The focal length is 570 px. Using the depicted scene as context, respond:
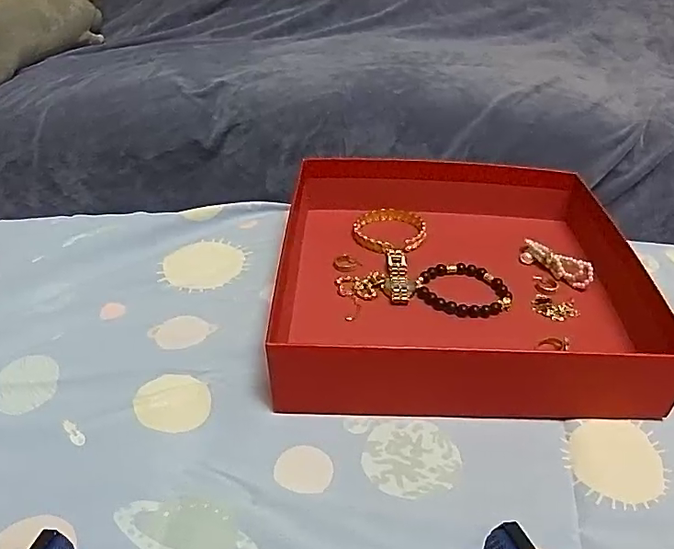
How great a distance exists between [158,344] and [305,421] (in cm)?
11.4

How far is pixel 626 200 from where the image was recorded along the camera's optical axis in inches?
33.57

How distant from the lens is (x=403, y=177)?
1.563 feet

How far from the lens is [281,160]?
887 mm

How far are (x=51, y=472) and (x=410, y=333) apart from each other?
23.0cm

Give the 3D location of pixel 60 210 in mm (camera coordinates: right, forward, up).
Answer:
(-488, 934, 132)

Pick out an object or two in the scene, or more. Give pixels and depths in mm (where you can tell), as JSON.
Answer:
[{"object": "dark beaded bracelet", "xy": [464, 291]}, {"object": "red tray", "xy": [473, 383], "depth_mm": 284}, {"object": "gold chain bracelet", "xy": [390, 227]}, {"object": "desk", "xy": [188, 429], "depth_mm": 290}]

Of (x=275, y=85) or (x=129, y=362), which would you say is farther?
(x=275, y=85)

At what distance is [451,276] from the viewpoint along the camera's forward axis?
1.355ft

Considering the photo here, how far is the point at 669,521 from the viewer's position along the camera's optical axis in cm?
24.1

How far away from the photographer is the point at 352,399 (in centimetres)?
29.4

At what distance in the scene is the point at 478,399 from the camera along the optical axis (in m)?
0.291

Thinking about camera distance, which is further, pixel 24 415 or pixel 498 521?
pixel 24 415

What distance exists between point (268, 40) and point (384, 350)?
97.5cm

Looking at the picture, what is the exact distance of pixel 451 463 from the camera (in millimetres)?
275

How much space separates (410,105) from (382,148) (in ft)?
0.270

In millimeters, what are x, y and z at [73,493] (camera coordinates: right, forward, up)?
(-133, 250, -107)

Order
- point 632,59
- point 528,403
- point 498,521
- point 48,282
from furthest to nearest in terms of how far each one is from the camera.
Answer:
point 632,59 → point 48,282 → point 528,403 → point 498,521
